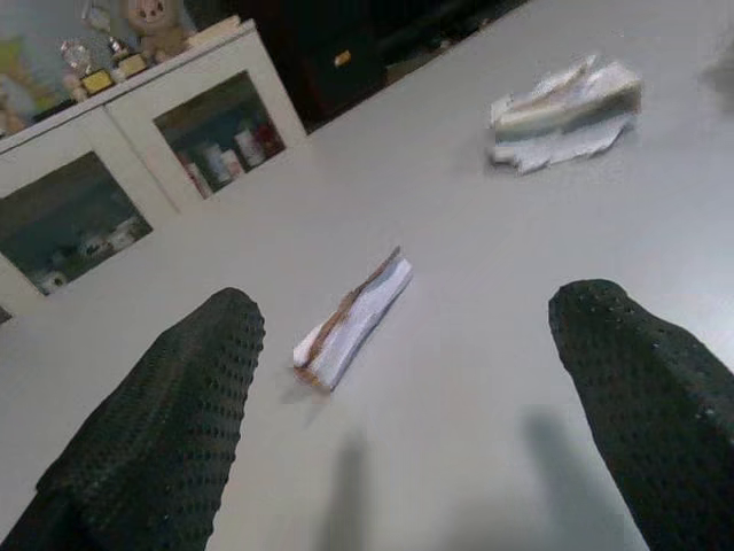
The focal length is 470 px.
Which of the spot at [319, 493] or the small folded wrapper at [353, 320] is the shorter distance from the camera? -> the spot at [319, 493]
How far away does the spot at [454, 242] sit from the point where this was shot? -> roughly 297 millimeters
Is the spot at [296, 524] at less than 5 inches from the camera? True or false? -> false
